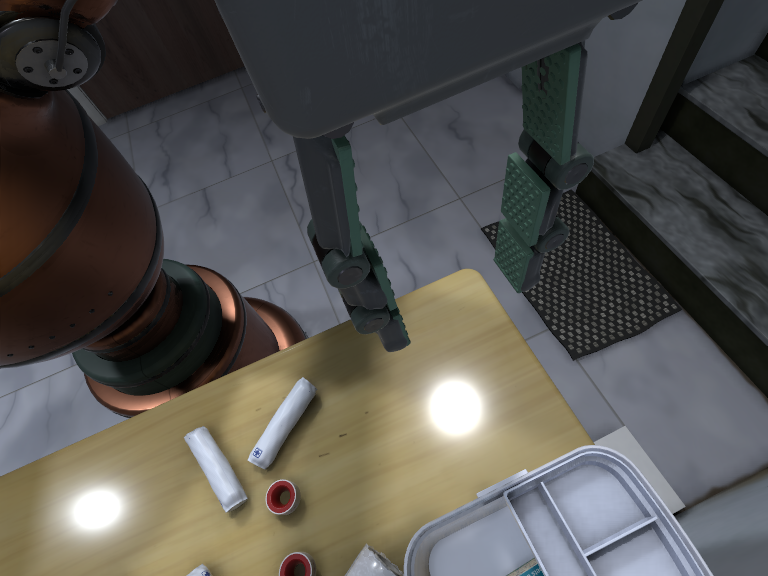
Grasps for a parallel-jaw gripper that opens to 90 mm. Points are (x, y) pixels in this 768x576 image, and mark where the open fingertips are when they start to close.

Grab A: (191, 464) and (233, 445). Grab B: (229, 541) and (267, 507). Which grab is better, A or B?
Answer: A

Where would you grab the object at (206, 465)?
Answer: [[201, 481], [236, 452]]

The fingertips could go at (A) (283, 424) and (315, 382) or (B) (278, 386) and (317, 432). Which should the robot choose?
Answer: B

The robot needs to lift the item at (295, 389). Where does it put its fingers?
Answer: [[271, 414], [302, 433]]

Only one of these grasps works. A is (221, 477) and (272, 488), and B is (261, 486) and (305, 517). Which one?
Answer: B

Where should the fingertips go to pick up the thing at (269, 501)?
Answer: [[277, 526], [292, 470]]

